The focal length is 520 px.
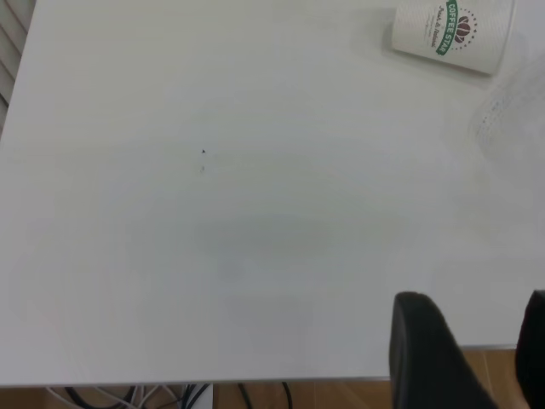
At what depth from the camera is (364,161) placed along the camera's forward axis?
1.822 feet

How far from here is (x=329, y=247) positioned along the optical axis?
51.2 centimetres

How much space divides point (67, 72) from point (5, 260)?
231 mm

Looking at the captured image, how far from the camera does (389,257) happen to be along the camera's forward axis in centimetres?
50.7

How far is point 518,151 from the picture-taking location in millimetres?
560

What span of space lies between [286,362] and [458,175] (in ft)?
0.861

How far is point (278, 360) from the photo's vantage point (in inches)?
18.31

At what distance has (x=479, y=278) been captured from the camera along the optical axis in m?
0.498

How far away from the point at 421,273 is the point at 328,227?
9.9 cm

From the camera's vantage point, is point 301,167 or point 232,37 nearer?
point 301,167

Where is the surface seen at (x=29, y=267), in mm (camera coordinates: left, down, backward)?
(238, 55, -503)

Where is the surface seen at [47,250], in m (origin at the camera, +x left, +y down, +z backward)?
(0.224, 0.039, -0.511)

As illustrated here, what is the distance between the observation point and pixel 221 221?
52.4 centimetres

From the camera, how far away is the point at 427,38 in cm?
59.2

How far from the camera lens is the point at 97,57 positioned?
2.025ft

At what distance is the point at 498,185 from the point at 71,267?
434mm

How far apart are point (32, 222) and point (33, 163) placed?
7.1 centimetres

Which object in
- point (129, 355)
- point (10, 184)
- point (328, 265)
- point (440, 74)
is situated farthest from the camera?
point (440, 74)

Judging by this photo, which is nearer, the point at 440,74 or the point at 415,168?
the point at 415,168

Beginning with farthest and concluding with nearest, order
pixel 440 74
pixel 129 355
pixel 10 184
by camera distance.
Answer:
pixel 440 74 → pixel 10 184 → pixel 129 355

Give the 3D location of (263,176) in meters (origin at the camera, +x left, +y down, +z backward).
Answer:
(0.016, -0.036, -0.547)

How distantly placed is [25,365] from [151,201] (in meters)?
0.187
